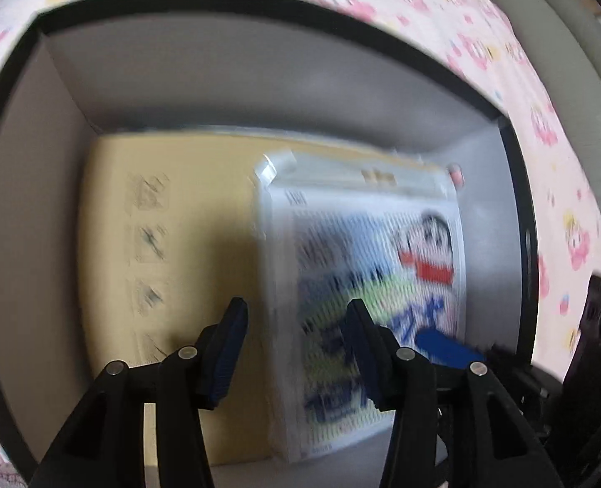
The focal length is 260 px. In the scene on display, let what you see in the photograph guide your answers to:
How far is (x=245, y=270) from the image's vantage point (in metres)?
0.13

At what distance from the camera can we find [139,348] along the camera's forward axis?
4.26 inches

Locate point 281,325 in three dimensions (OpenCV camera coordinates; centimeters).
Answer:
(-1.0, 4.3, 13.0)

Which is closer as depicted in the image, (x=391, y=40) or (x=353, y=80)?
(x=391, y=40)

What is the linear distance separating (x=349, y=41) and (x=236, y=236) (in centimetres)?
12.0

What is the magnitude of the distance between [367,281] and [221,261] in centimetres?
8.5

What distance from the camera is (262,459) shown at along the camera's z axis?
4.67 inches

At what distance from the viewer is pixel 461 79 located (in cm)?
11.6

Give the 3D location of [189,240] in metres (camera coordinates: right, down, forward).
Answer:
(-0.059, -0.002, 0.127)

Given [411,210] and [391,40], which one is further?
[411,210]

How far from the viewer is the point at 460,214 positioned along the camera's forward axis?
20.4 centimetres

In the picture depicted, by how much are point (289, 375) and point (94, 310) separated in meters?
0.11

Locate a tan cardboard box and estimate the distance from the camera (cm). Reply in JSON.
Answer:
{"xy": [180, 226], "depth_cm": 12.6}

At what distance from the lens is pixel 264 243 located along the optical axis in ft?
0.44

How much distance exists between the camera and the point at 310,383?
0.430 feet

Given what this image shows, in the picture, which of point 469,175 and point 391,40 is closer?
point 391,40

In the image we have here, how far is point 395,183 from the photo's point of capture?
0.548 feet

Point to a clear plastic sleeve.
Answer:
[363,267]

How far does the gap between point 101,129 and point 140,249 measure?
9.6 cm
